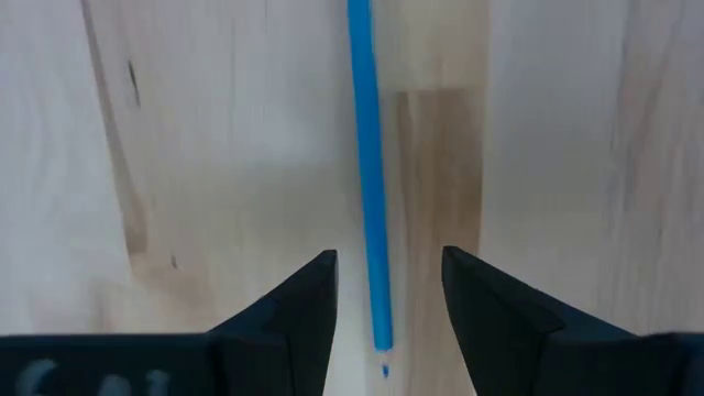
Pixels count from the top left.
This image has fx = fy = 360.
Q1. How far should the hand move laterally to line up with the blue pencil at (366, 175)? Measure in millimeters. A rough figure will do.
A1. Left 6 mm

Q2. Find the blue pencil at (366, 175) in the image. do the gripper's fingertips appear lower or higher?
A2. Lower

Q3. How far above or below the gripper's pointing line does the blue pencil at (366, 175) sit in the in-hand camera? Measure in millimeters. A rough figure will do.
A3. Up 22 mm

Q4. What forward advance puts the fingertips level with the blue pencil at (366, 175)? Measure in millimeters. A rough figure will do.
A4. 23 mm

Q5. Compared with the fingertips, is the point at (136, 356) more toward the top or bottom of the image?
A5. Bottom

